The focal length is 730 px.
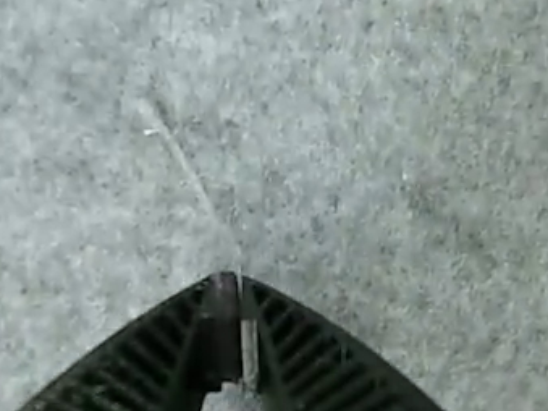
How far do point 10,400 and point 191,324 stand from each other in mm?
51

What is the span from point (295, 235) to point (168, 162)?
3.0cm

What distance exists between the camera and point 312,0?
0.499 feet

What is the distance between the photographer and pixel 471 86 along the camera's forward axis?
0.155 m

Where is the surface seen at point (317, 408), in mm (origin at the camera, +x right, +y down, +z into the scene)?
(6, 26, 97)

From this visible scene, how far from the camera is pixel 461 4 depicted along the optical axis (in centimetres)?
15.6

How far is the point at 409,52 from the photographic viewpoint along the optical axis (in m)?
0.154

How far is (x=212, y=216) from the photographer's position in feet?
0.487

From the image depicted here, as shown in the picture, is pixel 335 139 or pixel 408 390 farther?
pixel 335 139

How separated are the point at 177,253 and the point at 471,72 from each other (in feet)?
0.237

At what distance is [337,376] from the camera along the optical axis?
103 millimetres

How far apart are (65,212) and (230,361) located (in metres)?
0.049

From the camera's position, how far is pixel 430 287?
0.500 ft

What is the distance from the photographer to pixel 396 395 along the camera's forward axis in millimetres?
98

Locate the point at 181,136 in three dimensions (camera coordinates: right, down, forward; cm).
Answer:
(-1.9, -1.4, 14.9)

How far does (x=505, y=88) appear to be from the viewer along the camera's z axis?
0.156 m

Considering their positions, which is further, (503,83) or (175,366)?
(503,83)

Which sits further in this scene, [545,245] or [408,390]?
[545,245]

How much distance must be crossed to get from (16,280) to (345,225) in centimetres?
6.6

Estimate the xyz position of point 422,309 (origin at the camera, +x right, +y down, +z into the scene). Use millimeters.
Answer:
(30, 21, 152)

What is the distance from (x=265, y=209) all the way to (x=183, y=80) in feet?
0.103
